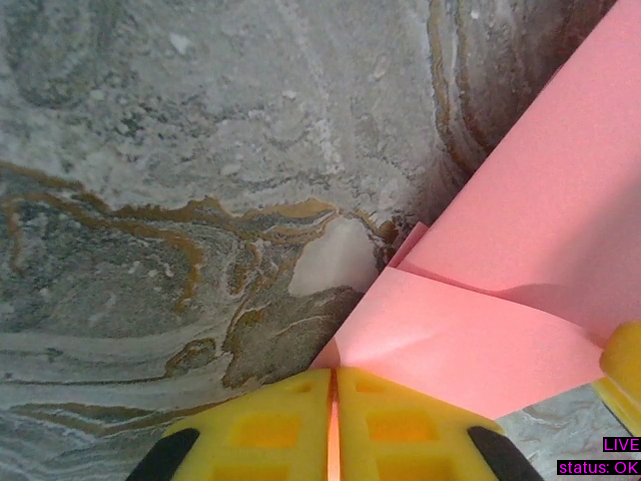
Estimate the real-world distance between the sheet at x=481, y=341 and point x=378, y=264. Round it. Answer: 4 cm
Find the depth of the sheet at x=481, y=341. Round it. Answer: 10 cm
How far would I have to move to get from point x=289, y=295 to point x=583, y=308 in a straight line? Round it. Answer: 9 cm
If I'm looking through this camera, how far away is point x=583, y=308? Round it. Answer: 11 cm
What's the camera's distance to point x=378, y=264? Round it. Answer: 9 cm
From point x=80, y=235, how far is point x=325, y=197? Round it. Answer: 4 cm
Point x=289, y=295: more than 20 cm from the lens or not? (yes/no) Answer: No
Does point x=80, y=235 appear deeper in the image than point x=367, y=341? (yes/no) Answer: No
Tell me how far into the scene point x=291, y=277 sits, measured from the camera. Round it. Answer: 8 cm
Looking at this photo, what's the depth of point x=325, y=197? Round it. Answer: 7 cm
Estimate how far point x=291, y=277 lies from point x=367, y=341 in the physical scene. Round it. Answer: 3 cm
